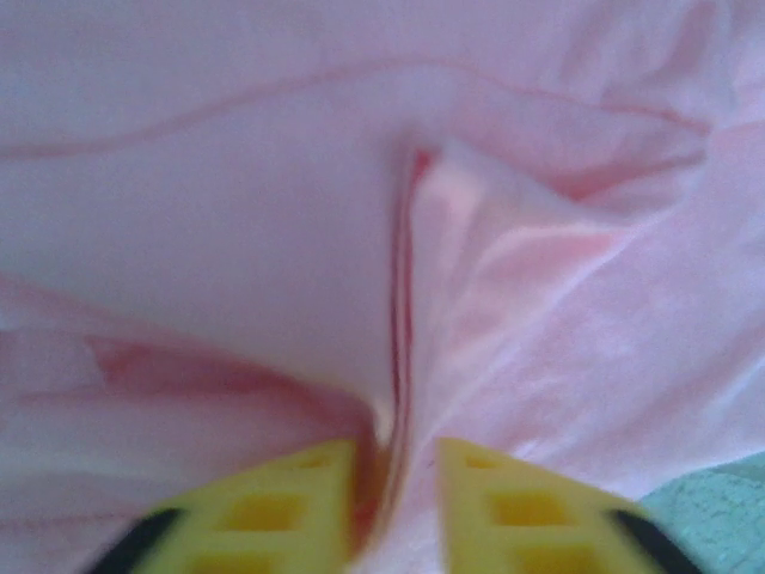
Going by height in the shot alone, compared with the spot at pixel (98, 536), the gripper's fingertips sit higher.
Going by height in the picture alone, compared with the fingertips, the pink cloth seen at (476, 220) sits higher.
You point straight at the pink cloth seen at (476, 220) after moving 2 cm right and 4 cm up.
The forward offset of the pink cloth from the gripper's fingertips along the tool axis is 3 cm.
